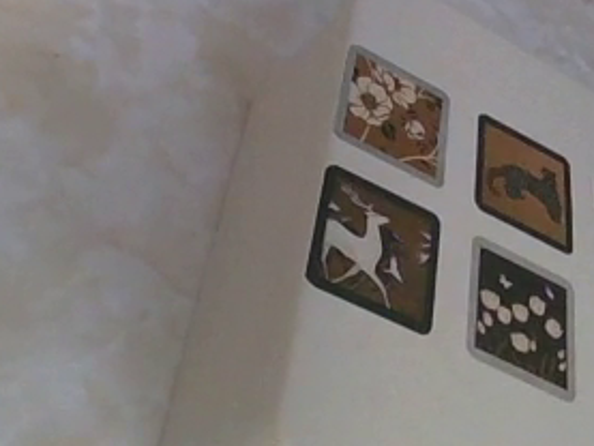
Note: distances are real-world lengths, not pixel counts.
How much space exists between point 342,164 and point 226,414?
0.076 m

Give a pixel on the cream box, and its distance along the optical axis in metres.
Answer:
[459,369], 0.234 metres

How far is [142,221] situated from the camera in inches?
11.81

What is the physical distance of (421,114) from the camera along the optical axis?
0.881 feet

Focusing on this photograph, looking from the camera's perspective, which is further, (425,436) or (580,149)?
(580,149)

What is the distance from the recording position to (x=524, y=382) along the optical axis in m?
0.245

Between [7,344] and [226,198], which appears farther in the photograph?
[226,198]

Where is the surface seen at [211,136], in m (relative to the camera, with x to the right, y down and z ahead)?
(-0.034, -0.034, 0.332)

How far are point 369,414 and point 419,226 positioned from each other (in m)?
0.060

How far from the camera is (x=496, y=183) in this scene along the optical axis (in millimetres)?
273

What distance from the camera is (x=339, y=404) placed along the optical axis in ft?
0.692

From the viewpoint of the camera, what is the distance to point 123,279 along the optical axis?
28.7 cm

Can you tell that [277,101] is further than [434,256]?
Yes

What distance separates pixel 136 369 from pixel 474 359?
0.108 meters

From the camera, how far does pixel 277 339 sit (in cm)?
21.6

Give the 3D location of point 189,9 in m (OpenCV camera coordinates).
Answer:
(-0.046, -0.091, 0.352)

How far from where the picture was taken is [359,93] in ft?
0.848

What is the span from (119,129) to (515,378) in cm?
16.2
